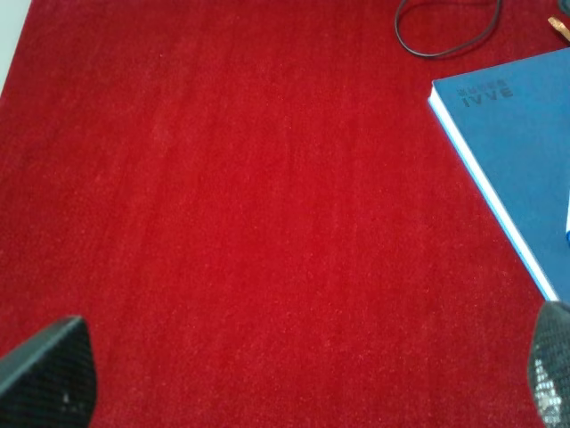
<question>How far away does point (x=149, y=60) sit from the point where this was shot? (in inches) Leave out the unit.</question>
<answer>19.1</answer>
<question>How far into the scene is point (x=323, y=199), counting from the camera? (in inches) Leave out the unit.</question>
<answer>15.9</answer>
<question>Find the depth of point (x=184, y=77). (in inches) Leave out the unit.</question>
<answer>18.6</answer>
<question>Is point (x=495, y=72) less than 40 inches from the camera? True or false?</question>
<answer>true</answer>
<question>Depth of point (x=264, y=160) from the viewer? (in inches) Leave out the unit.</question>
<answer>16.7</answer>
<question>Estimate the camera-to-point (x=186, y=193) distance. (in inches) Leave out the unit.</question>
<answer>16.3</answer>
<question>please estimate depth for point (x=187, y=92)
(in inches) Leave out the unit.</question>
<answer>18.3</answer>
